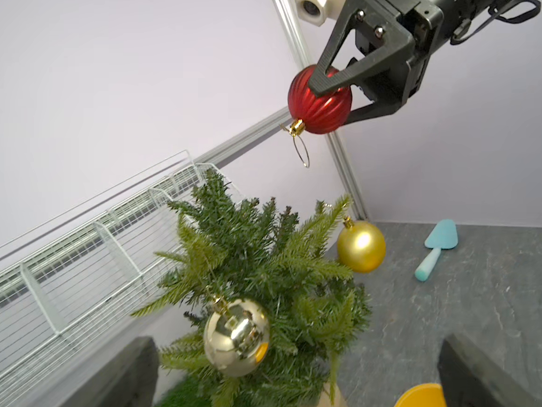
Is the breadth of the matte gold ornament near (360, 240) smaller than 3.2 inches? Answer yes or no.
Yes
From this vantage point, how far off is the matte gold ornament near (360, 240)?
14.0 inches
